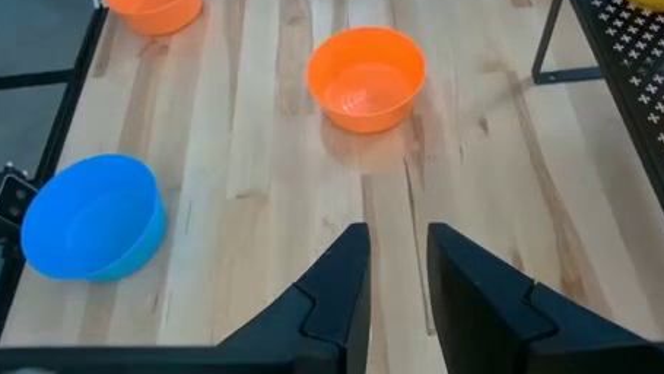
camera to the spot at 120,94 distance pls
[A] 1137 mm
[B] 269 mm
[C] 553 mm
[D] 2337 mm
Answer: [C] 553 mm
camera to the spot at 454,256 distance pls
[A] 46 mm
[B] 292 mm
[C] 158 mm
[D] 85 mm
Answer: [D] 85 mm
camera to the spot at 580,165 distance pls
[A] 428 mm
[B] 772 mm
Answer: [A] 428 mm
camera to the spot at 623,212 distance pls
[A] 690 mm
[B] 399 mm
Answer: [B] 399 mm
camera to the spot at 194,171 distance pls
[A] 329 mm
[B] 485 mm
Answer: [B] 485 mm
camera to the spot at 635,287 distance pls
[A] 130 mm
[B] 219 mm
[C] 367 mm
Answer: [C] 367 mm
What's the distance from my viewpoint to the spot at 453,157?
[A] 452 mm
[B] 2071 mm
[C] 968 mm
[D] 4433 mm
Answer: [A] 452 mm
